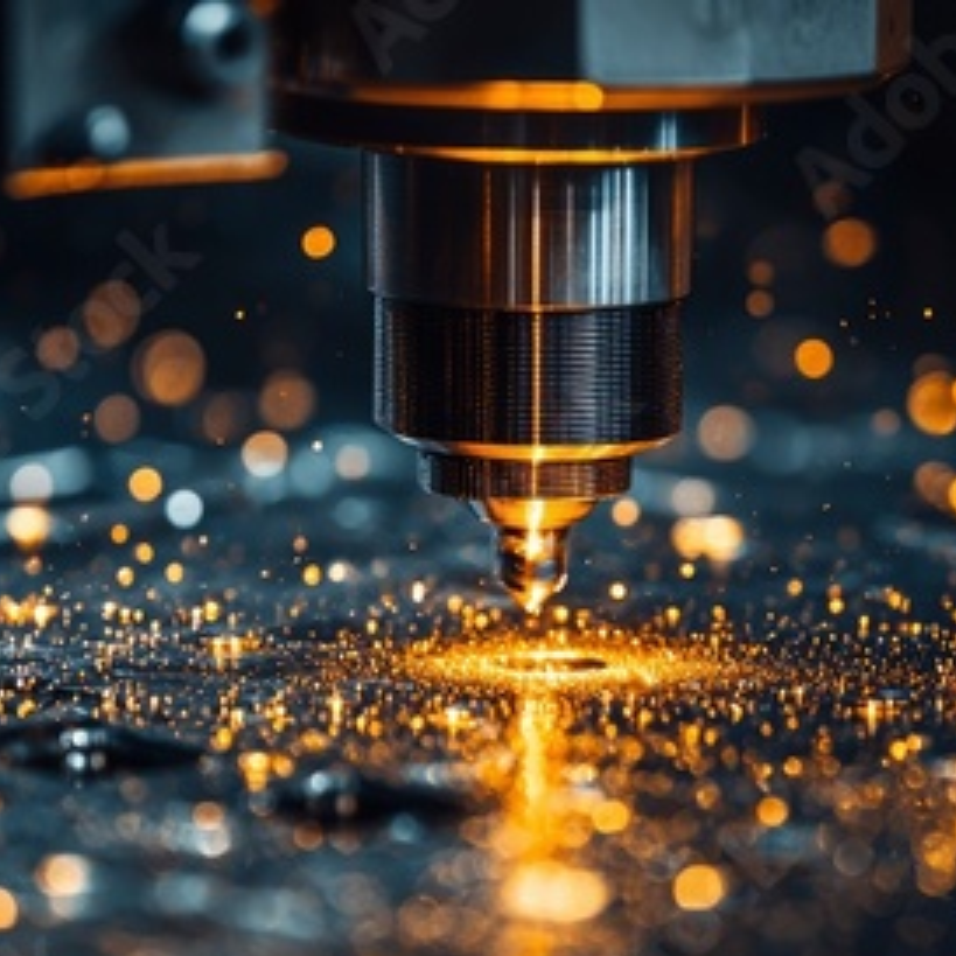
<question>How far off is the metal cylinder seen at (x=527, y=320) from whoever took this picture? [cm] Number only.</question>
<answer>74.5</answer>
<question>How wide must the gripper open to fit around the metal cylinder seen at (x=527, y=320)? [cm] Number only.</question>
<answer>4.5</answer>
